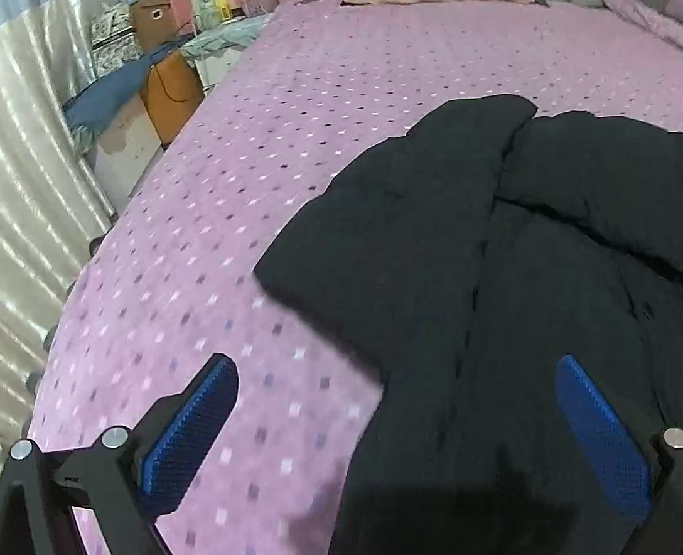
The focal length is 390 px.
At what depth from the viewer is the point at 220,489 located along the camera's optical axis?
0.284 metres

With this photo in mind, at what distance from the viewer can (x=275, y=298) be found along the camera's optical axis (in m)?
0.384

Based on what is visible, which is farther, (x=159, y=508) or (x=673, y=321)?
(x=673, y=321)

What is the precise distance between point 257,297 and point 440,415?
23.8 cm

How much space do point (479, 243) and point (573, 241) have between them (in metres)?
0.118

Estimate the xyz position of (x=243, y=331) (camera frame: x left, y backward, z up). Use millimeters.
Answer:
(100, -386, -56)

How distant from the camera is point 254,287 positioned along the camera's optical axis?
1.386 ft

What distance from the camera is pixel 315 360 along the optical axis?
1.156 ft

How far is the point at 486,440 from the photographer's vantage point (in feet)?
0.802

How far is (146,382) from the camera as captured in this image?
0.365 m

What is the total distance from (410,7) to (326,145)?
88.5 cm

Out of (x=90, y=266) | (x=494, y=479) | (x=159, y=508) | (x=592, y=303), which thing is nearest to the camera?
(x=159, y=508)

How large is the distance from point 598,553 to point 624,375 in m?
0.144

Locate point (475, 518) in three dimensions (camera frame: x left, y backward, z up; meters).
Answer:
(-0.081, -0.207, -0.160)

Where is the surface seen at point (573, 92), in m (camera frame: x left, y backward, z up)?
(-0.407, -0.544, 0.329)

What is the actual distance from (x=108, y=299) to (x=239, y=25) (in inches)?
61.69

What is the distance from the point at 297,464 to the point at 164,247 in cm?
35.0

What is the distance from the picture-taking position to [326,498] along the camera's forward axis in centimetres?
26.7

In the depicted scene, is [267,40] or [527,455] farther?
[267,40]

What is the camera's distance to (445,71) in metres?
0.650

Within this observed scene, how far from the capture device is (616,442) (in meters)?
0.068

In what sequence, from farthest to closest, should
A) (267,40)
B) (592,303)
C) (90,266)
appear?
(267,40)
(90,266)
(592,303)
